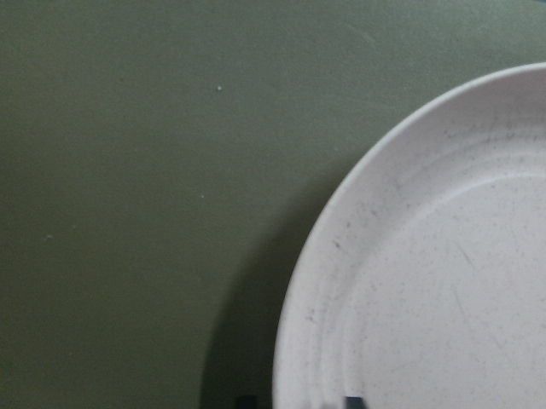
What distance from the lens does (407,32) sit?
0.555ft

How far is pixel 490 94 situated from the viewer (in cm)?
15.7

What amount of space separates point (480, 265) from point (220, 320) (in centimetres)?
10.9

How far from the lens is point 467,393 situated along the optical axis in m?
0.161

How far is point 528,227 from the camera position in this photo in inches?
6.58

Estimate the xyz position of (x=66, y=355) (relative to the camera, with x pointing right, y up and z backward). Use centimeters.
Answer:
(-8.0, -5.8, -15.3)

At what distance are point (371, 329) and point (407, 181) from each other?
0.060 meters

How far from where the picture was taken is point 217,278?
0.524 feet

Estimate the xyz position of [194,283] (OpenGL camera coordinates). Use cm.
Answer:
(-3.1, -3.1, -15.9)

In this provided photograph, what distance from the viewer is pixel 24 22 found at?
0.500 ft

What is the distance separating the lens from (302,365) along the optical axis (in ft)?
0.465

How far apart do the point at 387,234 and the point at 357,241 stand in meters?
0.015

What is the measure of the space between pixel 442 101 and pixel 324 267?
0.079 metres

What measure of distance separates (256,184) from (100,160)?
0.062m

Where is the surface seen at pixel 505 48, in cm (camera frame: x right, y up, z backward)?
(10.2, 7.0, -17.4)

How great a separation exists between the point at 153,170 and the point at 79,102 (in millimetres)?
39

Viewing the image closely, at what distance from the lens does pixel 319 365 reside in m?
0.147

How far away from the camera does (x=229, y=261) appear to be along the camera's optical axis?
16.0 centimetres
